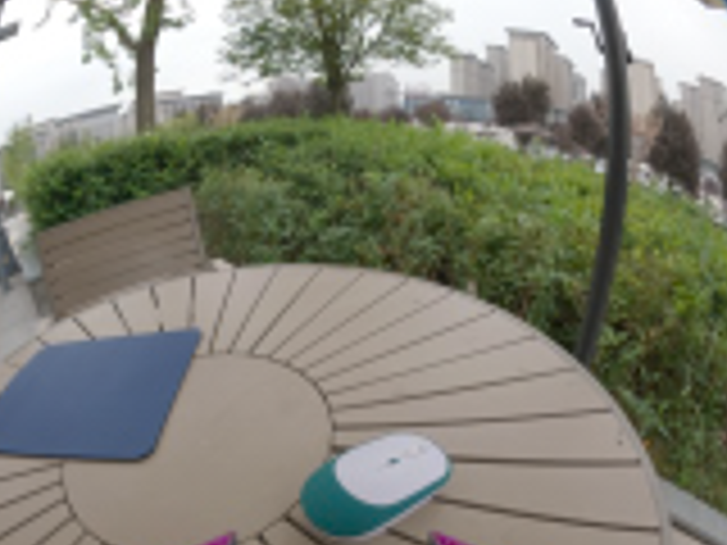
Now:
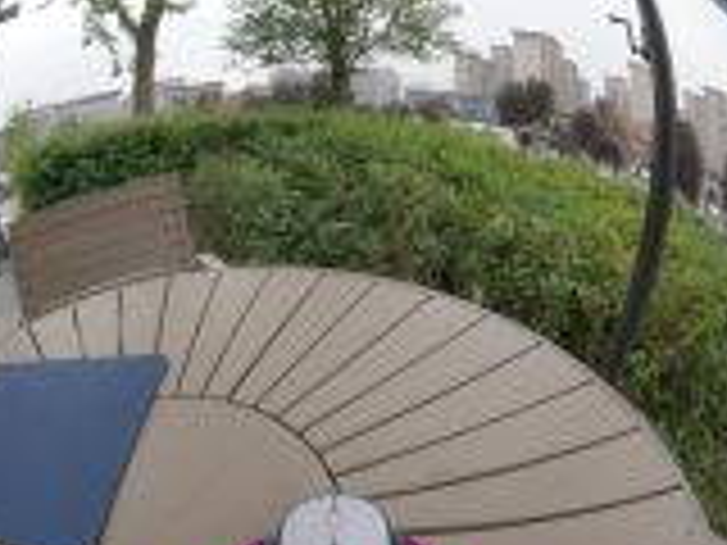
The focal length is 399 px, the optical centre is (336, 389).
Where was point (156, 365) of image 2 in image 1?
[192, 335]
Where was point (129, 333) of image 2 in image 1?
[166, 315]
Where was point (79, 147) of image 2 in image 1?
[87, 163]
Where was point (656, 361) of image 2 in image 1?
[642, 343]
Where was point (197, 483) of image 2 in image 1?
[230, 404]
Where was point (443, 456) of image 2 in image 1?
[408, 383]
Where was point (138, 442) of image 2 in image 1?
[183, 384]
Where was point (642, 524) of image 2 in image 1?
[575, 432]
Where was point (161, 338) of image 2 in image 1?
[193, 316]
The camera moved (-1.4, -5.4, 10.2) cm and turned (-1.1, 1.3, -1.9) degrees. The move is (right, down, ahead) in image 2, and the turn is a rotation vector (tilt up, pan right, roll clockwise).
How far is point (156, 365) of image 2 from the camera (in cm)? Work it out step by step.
Match in image 1: (192, 335)
Lens distortion: too large to triangulate
Depth by eye ≈ 32.2 cm
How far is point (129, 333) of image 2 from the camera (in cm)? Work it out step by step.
Match in image 1: (166, 315)
Lens distortion: too large to triangulate
Depth by eye ≈ 37.5 cm
